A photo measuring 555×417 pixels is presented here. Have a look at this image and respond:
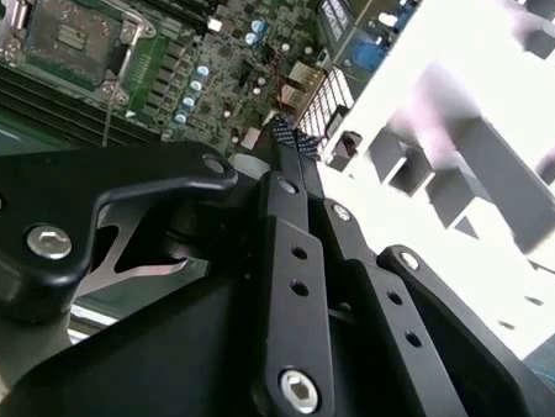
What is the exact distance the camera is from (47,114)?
0.356 metres

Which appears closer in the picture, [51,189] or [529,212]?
[51,189]

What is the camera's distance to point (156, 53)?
33.5 cm

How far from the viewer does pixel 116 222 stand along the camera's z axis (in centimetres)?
9.1

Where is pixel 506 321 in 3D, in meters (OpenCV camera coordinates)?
(0.235, 0.116, 0.523)

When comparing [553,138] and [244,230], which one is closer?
[244,230]

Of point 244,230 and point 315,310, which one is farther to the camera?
point 244,230

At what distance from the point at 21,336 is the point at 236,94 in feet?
0.993

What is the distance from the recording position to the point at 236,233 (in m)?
0.112

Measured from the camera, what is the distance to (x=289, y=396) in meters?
0.064

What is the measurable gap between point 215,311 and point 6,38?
326 millimetres

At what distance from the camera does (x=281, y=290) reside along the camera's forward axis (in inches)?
3.21

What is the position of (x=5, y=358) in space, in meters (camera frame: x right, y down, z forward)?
(-0.037, 0.020, 0.064)

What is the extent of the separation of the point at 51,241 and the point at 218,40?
0.287 m

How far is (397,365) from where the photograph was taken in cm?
7.9

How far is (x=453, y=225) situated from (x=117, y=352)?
14.41 inches

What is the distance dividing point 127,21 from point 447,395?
313 millimetres

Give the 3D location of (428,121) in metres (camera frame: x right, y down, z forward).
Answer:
(0.118, -0.068, 0.387)

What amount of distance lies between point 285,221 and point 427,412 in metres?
0.044

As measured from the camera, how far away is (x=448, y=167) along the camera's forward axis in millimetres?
411

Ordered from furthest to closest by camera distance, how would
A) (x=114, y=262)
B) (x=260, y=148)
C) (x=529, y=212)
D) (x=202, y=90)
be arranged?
1. (x=202, y=90)
2. (x=529, y=212)
3. (x=260, y=148)
4. (x=114, y=262)

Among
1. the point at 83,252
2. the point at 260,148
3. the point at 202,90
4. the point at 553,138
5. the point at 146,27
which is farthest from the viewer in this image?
the point at 553,138

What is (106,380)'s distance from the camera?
2.36 inches
